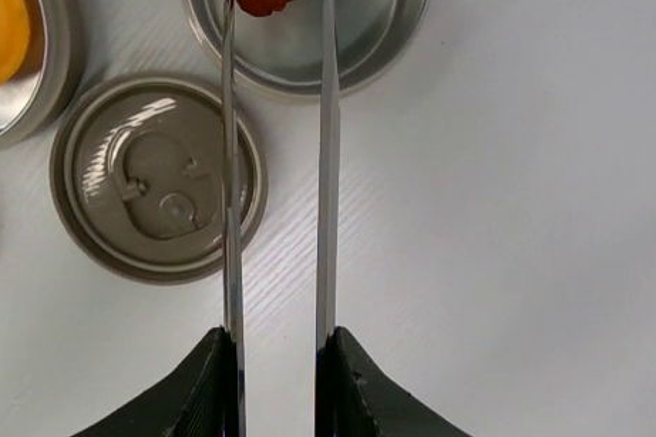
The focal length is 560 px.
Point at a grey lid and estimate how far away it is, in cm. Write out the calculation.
Position in the image: (137, 160)
Edges: (135, 277), (138, 75)
Span in the image = √((138 - 135)² + (277 - 75)²) = 202 px
Actual span ≈ 11.1 cm
Depth = focal length · actual span / span in the image = 560 · 11.1 / 202 = 30.8 cm
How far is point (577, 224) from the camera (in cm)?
34.1
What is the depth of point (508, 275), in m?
0.349
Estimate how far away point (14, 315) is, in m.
0.336
